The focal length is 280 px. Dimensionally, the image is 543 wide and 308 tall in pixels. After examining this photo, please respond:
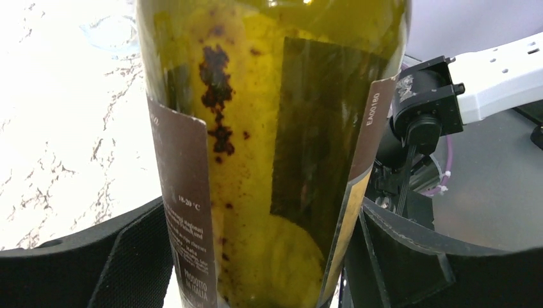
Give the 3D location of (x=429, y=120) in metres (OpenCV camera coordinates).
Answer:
(0.167, -0.039, 0.296)

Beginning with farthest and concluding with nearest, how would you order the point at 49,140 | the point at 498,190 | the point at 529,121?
the point at 529,121 → the point at 498,190 → the point at 49,140

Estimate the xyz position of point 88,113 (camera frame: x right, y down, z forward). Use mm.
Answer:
(-223, -52, 329)

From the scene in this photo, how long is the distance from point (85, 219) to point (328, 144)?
0.293 metres

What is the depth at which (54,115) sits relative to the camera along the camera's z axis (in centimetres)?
31.7

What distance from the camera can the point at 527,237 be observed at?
0.416m

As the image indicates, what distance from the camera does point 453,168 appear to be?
451 mm

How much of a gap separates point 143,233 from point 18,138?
0.300 meters

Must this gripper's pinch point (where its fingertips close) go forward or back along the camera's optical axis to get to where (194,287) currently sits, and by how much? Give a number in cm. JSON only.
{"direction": "back", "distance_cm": 5.7}

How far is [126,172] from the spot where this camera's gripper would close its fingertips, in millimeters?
221

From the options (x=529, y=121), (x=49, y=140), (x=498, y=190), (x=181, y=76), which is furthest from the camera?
(x=529, y=121)

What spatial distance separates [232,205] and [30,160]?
1.060ft

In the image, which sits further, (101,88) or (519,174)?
(519,174)

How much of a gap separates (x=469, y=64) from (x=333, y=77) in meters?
0.312

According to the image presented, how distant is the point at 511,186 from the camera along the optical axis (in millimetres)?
468

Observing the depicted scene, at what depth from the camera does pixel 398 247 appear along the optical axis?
0.255 ft

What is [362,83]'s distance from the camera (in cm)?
6.1

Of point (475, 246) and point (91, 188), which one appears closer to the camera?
point (475, 246)

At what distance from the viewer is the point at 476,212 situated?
414mm

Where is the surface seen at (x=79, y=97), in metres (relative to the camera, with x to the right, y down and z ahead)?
(-0.239, -0.073, 0.337)

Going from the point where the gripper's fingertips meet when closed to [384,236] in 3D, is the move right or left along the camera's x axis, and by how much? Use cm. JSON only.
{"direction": "right", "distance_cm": 4.2}

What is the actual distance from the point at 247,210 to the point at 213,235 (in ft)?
0.046

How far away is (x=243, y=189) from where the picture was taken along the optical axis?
0.069m

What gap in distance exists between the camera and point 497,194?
44.8 cm

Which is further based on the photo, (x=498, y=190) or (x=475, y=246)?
(x=498, y=190)

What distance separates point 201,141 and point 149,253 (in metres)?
0.064

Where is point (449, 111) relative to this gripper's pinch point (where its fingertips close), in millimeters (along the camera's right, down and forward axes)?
(193, -67, 142)
